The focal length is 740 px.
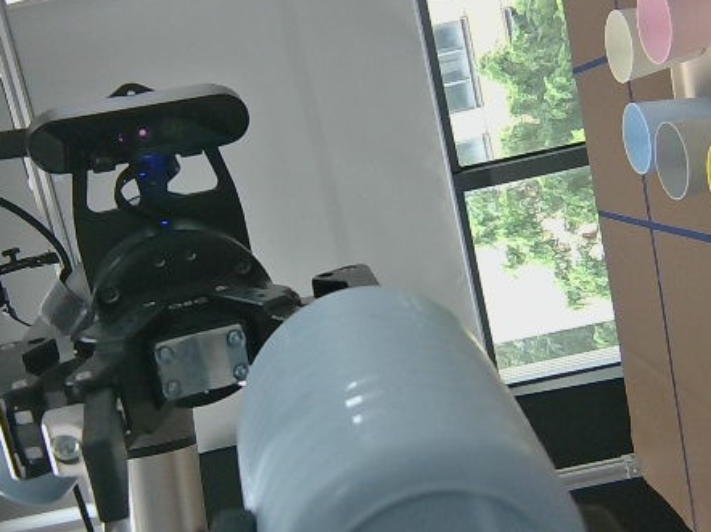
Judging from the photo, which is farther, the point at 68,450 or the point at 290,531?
the point at 68,450

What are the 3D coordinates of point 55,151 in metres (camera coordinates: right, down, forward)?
(-0.117, -0.045, 0.292)

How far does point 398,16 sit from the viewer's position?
2.284 metres

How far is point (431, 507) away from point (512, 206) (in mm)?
2491

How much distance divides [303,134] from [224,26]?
0.402m

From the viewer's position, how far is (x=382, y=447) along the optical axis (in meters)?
0.121

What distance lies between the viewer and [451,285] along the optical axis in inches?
94.29

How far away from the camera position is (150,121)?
29.7 centimetres

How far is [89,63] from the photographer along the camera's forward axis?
2.303 metres

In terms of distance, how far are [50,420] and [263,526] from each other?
0.355ft

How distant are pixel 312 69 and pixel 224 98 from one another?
206.9cm

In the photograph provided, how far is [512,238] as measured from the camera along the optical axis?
2558mm

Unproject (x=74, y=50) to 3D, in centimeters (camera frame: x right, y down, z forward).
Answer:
(-86.3, -66.3, 229.9)

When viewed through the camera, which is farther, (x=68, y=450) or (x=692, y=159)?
(x=692, y=159)

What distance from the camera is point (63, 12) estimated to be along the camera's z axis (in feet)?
7.488

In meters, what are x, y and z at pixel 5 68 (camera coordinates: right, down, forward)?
(-0.566, -0.320, 1.209)

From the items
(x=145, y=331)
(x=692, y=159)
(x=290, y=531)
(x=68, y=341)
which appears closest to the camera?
(x=290, y=531)

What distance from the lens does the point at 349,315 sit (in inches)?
6.76

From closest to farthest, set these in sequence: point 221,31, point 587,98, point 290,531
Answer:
point 290,531, point 587,98, point 221,31

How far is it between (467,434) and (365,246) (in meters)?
2.256

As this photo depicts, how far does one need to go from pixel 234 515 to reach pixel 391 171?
2227 mm

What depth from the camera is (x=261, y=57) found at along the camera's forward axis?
2.296 meters

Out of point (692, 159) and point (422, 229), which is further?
point (422, 229)
